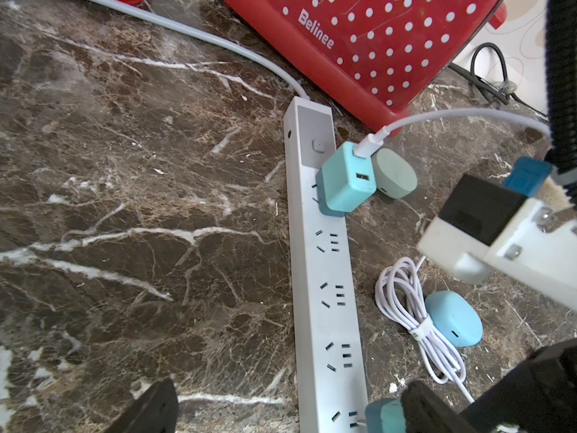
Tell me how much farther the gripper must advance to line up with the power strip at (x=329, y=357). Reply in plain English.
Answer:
3.1 inches from the fingertips.
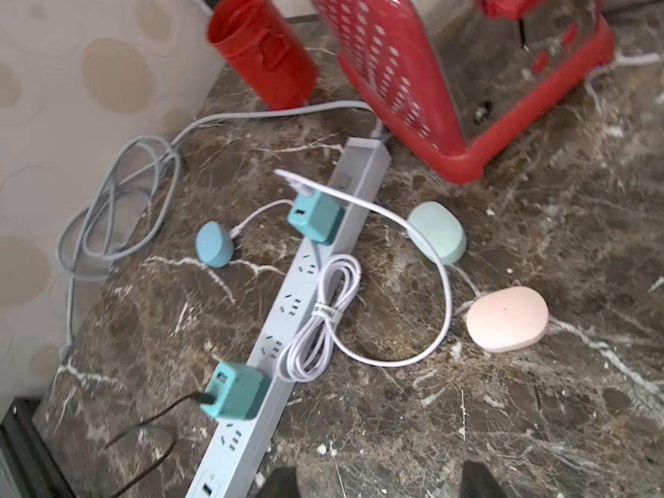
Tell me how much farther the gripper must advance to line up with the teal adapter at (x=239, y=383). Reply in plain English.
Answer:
7.0 inches from the fingertips.
